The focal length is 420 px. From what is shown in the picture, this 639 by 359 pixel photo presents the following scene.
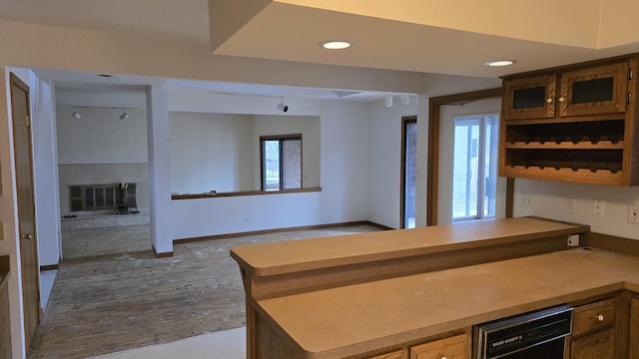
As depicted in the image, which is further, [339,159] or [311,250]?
[339,159]

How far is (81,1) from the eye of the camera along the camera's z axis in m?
2.39

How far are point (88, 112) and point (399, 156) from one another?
19.7 ft

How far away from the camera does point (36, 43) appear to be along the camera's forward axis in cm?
291

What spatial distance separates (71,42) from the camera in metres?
3.02

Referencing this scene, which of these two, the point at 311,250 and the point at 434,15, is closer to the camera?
the point at 434,15

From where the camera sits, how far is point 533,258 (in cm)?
259

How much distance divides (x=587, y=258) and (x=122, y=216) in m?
7.96

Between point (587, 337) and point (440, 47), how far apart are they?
1634 mm

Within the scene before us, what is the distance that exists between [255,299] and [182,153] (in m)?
8.29

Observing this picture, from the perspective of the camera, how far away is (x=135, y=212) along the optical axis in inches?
332

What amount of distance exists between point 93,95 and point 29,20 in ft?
13.0

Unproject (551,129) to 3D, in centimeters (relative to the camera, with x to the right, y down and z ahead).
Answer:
(168, -37, 302)

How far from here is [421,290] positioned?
2.02m

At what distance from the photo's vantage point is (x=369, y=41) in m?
1.90

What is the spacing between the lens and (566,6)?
200cm

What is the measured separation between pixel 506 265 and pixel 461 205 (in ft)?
6.85

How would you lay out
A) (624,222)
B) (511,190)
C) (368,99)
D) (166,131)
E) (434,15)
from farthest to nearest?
(368,99) > (166,131) > (511,190) > (624,222) > (434,15)

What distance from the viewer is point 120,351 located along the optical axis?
3.21 m

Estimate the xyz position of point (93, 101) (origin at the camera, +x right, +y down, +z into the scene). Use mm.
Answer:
(-3894, -1349, 7168)

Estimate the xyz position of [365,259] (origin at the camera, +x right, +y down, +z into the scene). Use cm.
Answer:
(23, 40, 209)

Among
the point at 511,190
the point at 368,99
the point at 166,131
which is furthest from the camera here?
the point at 368,99

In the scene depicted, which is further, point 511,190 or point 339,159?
point 339,159
